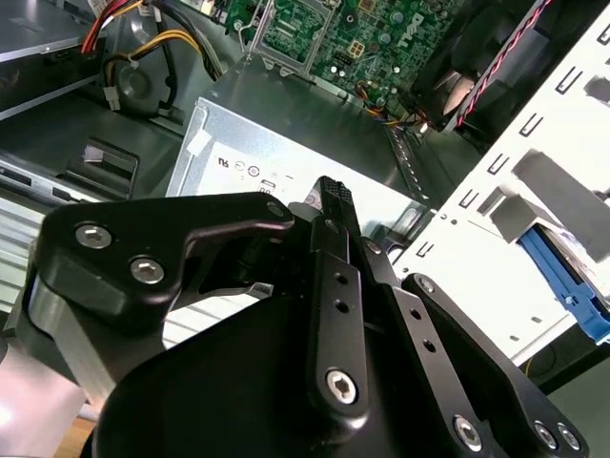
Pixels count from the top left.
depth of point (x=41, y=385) 37.9 cm
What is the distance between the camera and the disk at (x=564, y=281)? 30.1 cm
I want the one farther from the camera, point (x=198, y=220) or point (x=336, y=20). Point (x=336, y=20)
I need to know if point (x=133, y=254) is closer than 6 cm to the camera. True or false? False
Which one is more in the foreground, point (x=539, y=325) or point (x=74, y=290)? Point (x=74, y=290)
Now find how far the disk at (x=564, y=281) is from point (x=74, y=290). 34.5 cm
